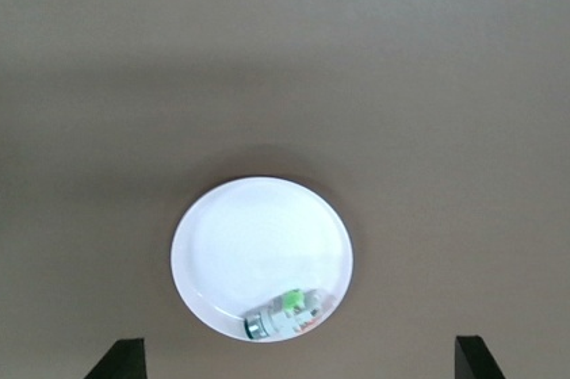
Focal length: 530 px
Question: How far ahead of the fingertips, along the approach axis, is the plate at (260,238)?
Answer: Approx. 0.376 metres.

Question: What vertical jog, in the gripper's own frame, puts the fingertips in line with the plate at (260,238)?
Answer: 0.070 metres down.

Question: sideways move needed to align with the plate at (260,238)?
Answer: 0.062 metres to the left.

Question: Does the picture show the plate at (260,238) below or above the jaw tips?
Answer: Above.

